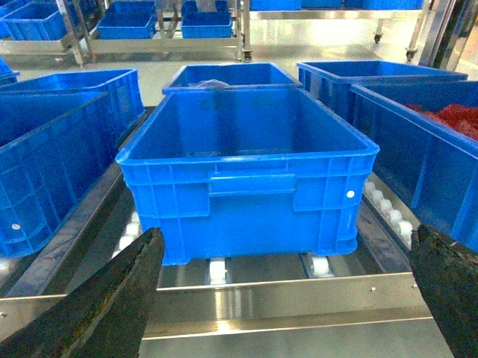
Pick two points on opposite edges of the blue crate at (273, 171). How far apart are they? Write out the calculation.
Physical size: about 30.7 cm
Endpoints: (125, 181), (371, 166)
Size in the image = sqrt((371 - 125)^2 + (181 - 166)^2) = 246 px
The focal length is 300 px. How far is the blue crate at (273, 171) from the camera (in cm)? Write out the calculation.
Distance from the camera = focal length * physical size / size in the image = 300 * 30.7 / 246 = 37.4 cm
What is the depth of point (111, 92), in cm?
85.4
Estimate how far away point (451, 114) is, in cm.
74.3
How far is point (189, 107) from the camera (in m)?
0.76
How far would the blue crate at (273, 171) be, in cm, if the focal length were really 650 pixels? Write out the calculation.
Distance from the camera = focal length * physical size / size in the image = 650 * 30.7 / 246 = 81.1 cm
